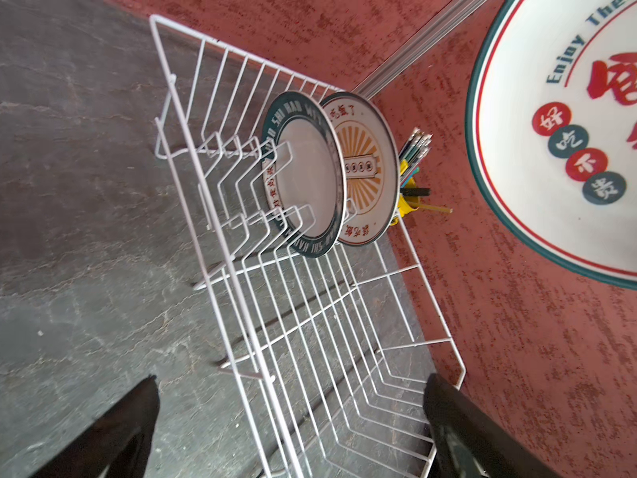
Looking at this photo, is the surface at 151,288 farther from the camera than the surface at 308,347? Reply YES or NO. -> NO.
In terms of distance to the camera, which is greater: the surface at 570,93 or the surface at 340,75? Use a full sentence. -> Comparing how far the surface at 570,93 and the surface at 340,75 are from the camera, the farther is the surface at 340,75.
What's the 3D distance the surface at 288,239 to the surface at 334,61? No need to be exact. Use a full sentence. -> A string stretched from the surface at 288,239 to the surface at 334,61 would measure 43 centimeters.
